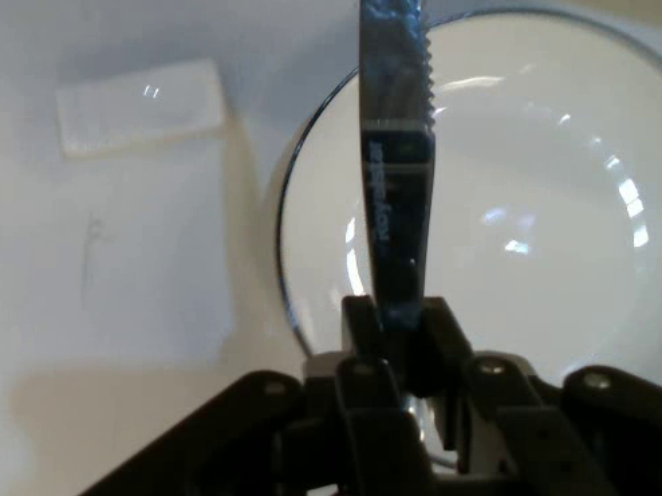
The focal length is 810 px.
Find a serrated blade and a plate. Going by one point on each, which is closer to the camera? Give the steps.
Serrated blade: pixel (397, 137), depth ≈ 16.0 cm
Plate: pixel (554, 233), depth ≈ 34.5 cm
Compare the depths: 16.0 < 34.5
Answer: serrated blade
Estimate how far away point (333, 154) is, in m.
0.34
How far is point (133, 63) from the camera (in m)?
0.37
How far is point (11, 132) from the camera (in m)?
0.38
